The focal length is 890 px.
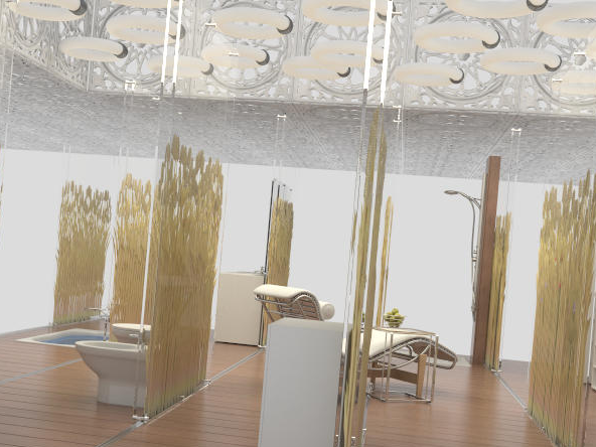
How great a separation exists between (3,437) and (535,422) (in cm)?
384

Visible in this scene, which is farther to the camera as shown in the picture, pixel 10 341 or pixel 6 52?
pixel 10 341

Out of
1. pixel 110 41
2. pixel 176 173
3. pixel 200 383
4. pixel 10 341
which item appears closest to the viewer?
pixel 176 173

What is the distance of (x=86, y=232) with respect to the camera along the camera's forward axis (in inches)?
432

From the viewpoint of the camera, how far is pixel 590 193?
5350mm

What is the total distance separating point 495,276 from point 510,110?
1819 millimetres

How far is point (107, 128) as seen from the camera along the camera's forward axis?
1149cm

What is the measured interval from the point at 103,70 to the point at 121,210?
2.78 m

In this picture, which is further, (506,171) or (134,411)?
(506,171)

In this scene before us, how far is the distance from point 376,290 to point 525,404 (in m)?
3.01

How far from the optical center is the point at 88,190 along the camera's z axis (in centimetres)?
1095

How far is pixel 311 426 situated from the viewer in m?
4.08

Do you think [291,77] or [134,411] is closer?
[134,411]

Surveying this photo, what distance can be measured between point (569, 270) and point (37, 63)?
583 cm

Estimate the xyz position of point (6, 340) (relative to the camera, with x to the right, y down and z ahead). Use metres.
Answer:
(-2.83, 1.14, 8.46)

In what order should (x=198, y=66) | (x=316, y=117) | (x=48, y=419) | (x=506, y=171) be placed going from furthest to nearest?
(x=316, y=117)
(x=506, y=171)
(x=198, y=66)
(x=48, y=419)

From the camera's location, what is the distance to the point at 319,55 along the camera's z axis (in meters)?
8.69

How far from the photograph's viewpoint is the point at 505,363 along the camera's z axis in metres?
10.8

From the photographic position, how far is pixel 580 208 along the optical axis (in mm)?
5585

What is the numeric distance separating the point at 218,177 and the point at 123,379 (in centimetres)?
173

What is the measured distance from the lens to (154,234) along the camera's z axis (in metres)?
5.25

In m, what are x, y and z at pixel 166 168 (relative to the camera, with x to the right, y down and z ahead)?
(-0.77, -0.32, 5.19)

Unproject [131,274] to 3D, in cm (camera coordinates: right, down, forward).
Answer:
(-167, 51, 882)
